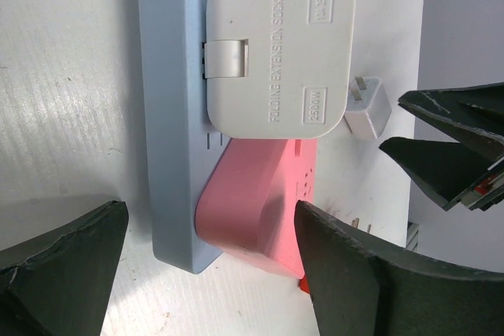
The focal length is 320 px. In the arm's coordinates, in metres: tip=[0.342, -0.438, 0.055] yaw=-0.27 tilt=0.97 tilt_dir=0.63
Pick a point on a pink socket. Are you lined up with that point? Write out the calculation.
Pink socket: at (253, 203)
Spot straight below the gripper: (207, 210)
Gap right in the image ~ -0.003 m
Gap up in the image ~ 0.011 m
Image right, in the arm's axes = (cos(yaw), sin(yaw)) = (cos(-0.27), sin(-0.27)) = (0.964, -0.267)
Image up, in the arm's axes = (-sin(yaw), cos(yaw)) = (0.267, 0.964)
Move = gap right * image right + gap up * image up = -0.003 * (0.964, -0.267) + 0.011 * (0.267, 0.964) = (0.000, 0.011) m
Goal = tip + move = (0.342, -0.438) + (0.000, 0.011) = (0.342, -0.427) m
Length of the move = sqrt(0.000**2 + 0.011**2) = 0.011 m
Lined up (within 0.02 m)? 0.011 < 0.02, so yes
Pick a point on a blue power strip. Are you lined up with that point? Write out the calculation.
Blue power strip: at (169, 140)
Spot straight below the gripper: (207, 210)
Gap right in the image ~ -0.023 m
Gap up in the image ~ 0.034 m
Image right, in the arm's axes = (cos(yaw), sin(yaw)) = (cos(-0.27), sin(-0.27)) = (0.964, -0.267)
Image up, in the arm's axes = (-sin(yaw), cos(yaw)) = (0.267, 0.964)
Move = gap right * image right + gap up * image up = -0.023 * (0.964, -0.267) + 0.034 * (0.267, 0.964) = (-0.013, 0.039) m
Goal = tip + move = (0.342, -0.438) + (-0.013, 0.039) = (0.329, -0.399) m
Length of the move = sqrt((-0.013)**2 + 0.039**2) = 0.041 m
Lined up (within 0.02 m)? 0.041 >= 0.02, so no
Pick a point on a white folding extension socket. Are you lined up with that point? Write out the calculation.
White folding extension socket: at (278, 63)
Spot straight below the gripper: (207, 210)
Gap right in the image ~ -0.002 m
Gap up in the image ~ 0.062 m
Image right, in the arm's axes = (cos(yaw), sin(yaw)) = (cos(-0.27), sin(-0.27)) = (0.964, -0.267)
Image up, in the arm's axes = (-sin(yaw), cos(yaw)) = (0.267, 0.964)
Move = gap right * image right + gap up * image up = -0.002 * (0.964, -0.267) + 0.062 * (0.267, 0.964) = (0.015, 0.060) m
Goal = tip + move = (0.342, -0.438) + (0.015, 0.060) = (0.357, -0.378) m
Length of the move = sqrt(0.015**2 + 0.060**2) = 0.062 m
Lined up (within 0.02 m)? 0.062 >= 0.02, so no
